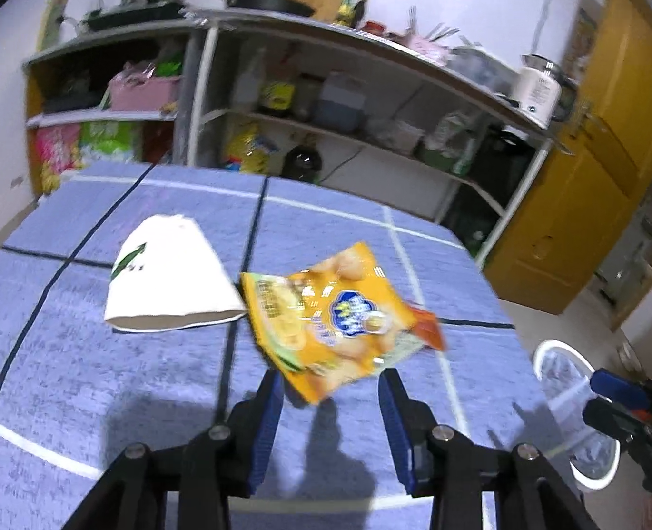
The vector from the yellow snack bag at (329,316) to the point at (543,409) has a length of 24 cm.
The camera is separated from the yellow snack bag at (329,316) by 21 cm.
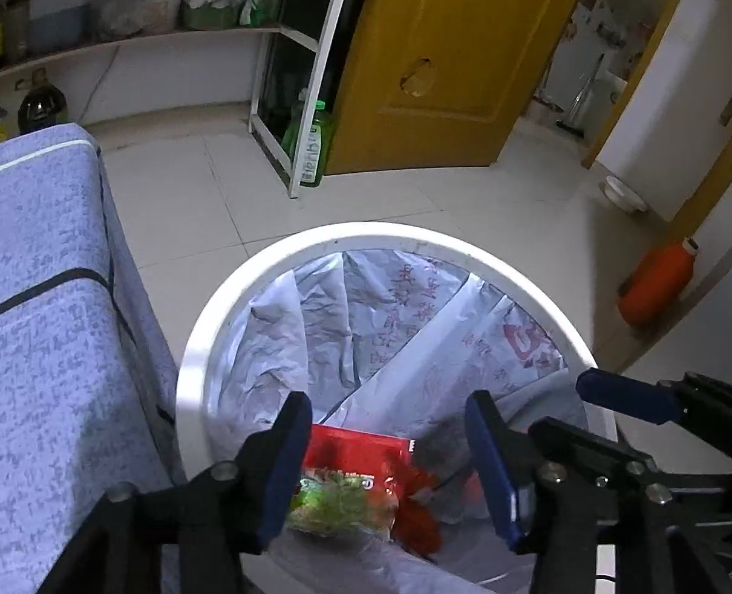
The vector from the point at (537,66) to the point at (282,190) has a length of 104 cm.
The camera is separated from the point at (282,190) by 94 cm.
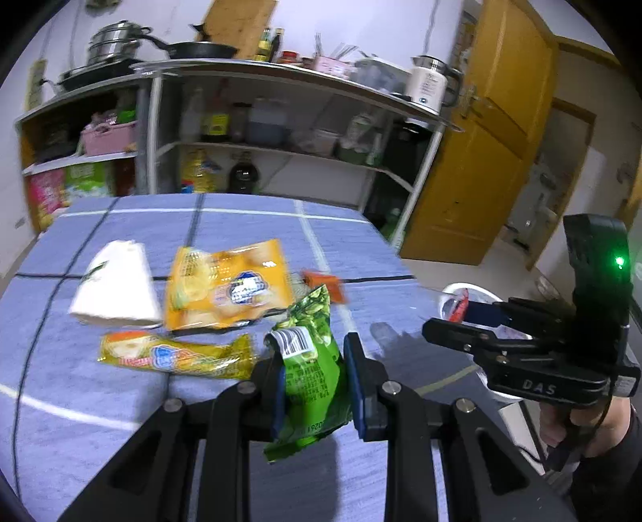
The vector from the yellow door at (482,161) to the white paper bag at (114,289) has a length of 141 cm.
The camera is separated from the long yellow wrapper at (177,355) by 15 cm.
